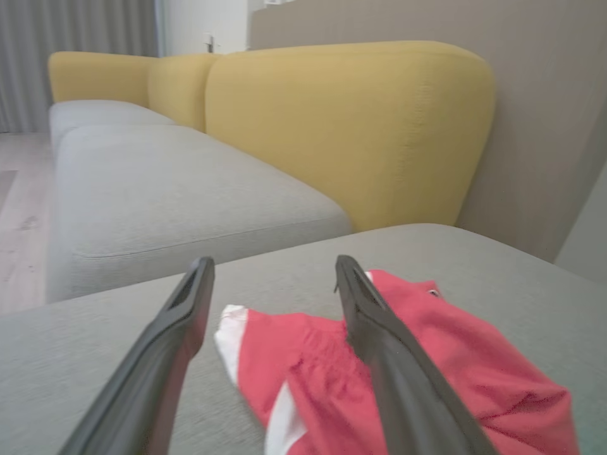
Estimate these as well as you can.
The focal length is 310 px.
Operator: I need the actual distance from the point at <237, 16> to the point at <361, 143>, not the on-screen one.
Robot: ~1473 mm
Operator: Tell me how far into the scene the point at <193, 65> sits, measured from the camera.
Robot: Looks like 1460 mm.
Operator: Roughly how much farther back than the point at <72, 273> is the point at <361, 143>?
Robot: Roughly 310 mm farther from the camera.
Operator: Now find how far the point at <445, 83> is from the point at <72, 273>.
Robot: Best guess: 716 mm.
